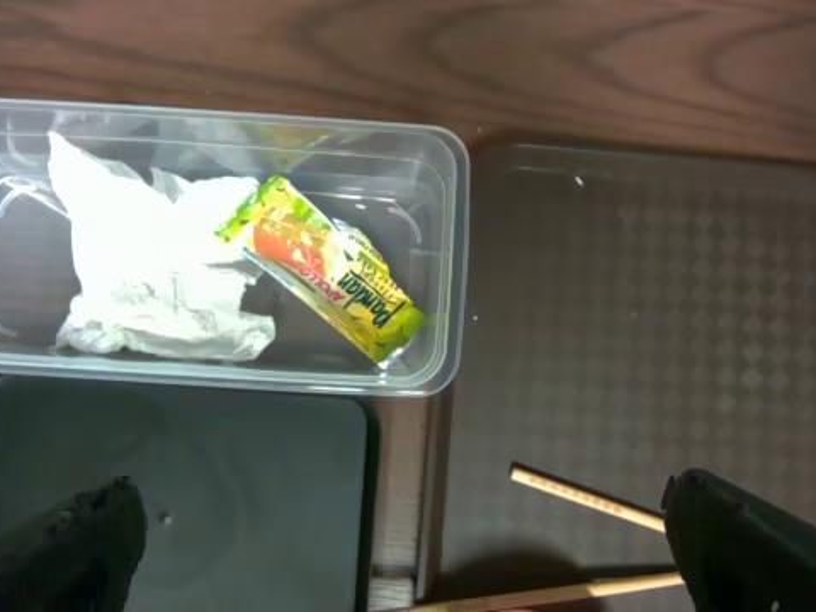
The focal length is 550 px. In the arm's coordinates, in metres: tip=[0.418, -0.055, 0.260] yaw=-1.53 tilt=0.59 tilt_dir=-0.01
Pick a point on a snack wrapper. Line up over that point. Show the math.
Snack wrapper: pixel (315, 252)
Spot straight below the gripper: (383, 411)
Offset right in the image ≈ -0.045 m
Offset up in the image ≈ 0.100 m
Image right, in the arm's axes = (cos(yaw), sin(yaw)) = (cos(-1.53), sin(-1.53)) = (0.041, -0.999)
Image up, in the arm's axes = (-sin(yaw), cos(yaw)) = (0.999, 0.041)
Move = offset right × image right + offset up × image up = -0.045 × (0.041, -0.999) + 0.100 × (0.999, 0.041) = (0.098, 0.049) m
New position = tip + move = (0.418, -0.055) + (0.098, 0.049) = (0.516, -0.006) m
Distance to move = √(0.098² + 0.049²) = 0.110 m
Already lined up (within 0.02 m)? 0.110 ≥ 0.02, so no
